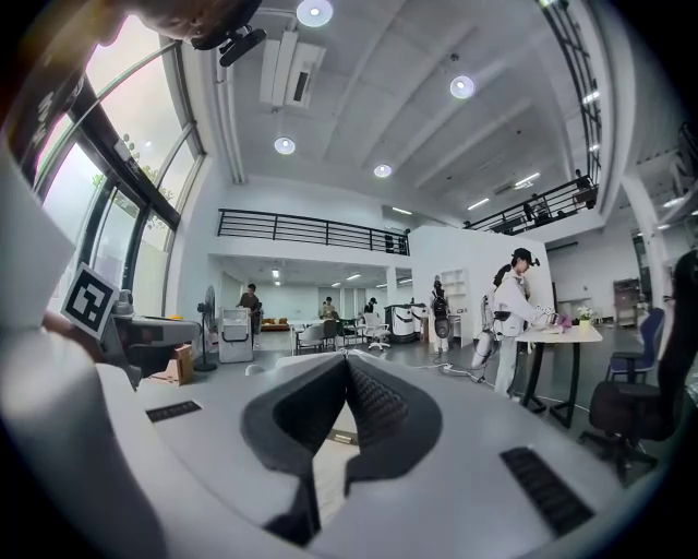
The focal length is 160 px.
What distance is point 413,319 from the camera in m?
4.395

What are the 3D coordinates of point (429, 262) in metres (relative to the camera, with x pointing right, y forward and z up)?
(2.424, 4.720, 0.415)

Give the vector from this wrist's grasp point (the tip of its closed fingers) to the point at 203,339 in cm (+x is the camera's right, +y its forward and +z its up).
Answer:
(-244.8, 201.4, -100.2)

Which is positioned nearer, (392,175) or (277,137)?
(277,137)

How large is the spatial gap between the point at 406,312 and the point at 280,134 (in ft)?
20.506

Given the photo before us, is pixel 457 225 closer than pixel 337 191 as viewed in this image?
No

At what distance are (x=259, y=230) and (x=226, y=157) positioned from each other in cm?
221.4

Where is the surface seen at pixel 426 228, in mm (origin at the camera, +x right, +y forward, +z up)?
(2468, 4863, 1516)

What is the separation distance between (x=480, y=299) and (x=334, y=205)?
16.209ft

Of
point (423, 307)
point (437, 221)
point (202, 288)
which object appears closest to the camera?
point (202, 288)

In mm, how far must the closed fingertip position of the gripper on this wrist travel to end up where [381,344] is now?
4064

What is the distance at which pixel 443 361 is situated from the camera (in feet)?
8.255

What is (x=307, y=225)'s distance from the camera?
4.622m

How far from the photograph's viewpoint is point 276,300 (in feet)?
24.185

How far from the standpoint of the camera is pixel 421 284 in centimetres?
494.1

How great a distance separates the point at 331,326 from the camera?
10.999ft

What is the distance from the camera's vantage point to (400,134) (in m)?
3.990

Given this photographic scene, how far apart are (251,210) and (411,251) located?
524.1 cm

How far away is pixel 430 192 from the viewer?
6343 millimetres

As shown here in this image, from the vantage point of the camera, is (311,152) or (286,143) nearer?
(286,143)

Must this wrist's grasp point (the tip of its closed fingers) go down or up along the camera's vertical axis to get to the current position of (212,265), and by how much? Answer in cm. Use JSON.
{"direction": "up", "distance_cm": 32.6}

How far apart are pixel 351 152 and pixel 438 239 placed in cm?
400.7

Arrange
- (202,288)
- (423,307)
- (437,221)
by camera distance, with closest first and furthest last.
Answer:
(202,288) → (423,307) → (437,221)

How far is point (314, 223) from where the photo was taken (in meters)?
4.735

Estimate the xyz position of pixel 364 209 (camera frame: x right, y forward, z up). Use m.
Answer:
(0.536, 5.566, 2.377)

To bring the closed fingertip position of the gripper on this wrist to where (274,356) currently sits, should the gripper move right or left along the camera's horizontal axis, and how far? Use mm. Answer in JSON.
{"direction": "left", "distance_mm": 1764}

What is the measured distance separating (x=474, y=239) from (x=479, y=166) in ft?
11.829
